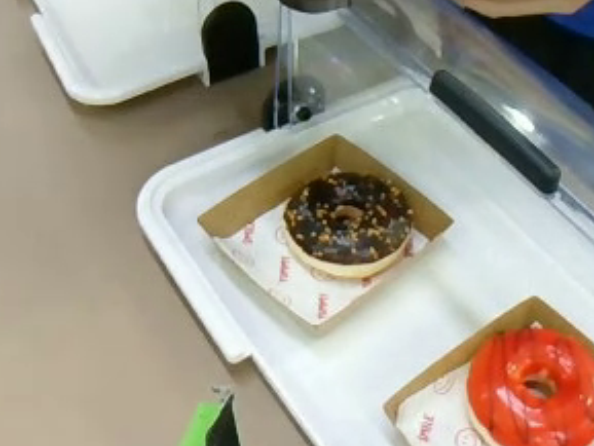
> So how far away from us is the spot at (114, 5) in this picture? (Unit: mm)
777 millimeters
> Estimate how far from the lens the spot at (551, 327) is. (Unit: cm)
47.9 centimeters
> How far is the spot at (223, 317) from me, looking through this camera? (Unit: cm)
49.3 centimeters
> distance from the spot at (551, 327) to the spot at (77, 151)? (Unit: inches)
16.6 inches
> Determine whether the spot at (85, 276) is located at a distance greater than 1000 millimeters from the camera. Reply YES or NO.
NO
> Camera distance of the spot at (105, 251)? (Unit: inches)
22.3 inches
